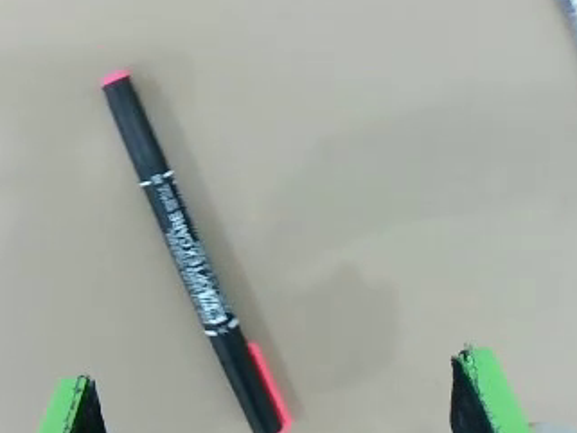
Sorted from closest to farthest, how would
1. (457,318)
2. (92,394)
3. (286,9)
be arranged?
1. (92,394)
2. (286,9)
3. (457,318)

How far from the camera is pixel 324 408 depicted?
220 mm

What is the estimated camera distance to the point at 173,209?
191 millimetres

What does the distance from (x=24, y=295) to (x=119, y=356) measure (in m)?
0.037

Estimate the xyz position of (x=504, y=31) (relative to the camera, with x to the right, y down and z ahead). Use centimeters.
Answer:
(7.2, -6.1, 20.2)

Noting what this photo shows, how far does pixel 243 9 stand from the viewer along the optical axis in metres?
0.191

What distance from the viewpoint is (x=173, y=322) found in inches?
8.17

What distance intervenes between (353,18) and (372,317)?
0.097m

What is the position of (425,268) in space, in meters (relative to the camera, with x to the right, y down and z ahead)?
(0.046, 0.017, 0.214)

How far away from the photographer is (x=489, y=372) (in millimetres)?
131

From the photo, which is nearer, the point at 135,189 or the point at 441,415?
the point at 135,189

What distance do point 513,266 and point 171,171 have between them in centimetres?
12.0

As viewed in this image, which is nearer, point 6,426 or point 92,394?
point 92,394

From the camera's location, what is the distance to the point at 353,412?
0.222 meters

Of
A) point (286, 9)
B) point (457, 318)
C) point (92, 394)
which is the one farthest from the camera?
point (457, 318)

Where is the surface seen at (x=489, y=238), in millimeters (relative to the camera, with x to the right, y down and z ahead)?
(69, 7, 215)

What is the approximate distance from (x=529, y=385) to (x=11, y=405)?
188 mm

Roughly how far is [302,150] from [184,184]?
0.038 m

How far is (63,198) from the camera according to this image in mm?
195

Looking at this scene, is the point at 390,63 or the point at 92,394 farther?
the point at 390,63

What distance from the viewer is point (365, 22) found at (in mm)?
196

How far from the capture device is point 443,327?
220 millimetres
